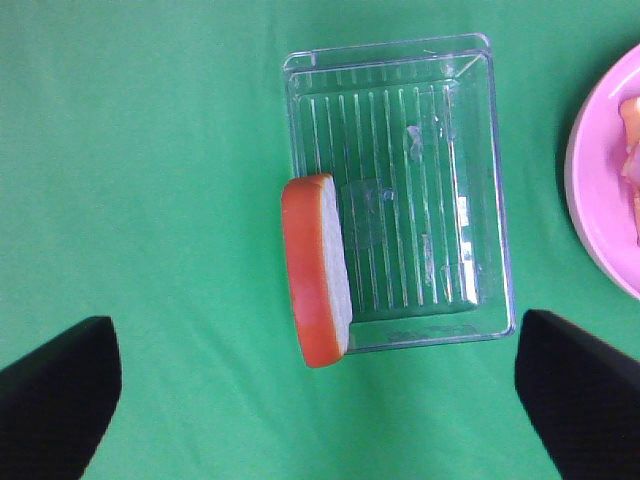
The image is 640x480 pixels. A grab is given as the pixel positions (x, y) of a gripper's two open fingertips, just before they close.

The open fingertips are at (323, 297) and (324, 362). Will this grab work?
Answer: No

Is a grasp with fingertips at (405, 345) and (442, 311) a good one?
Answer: No

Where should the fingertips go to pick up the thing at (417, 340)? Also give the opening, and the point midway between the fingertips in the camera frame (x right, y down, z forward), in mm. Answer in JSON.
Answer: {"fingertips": [[442, 173], [518, 156]], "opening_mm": 54, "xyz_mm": [113, -37, 346]}

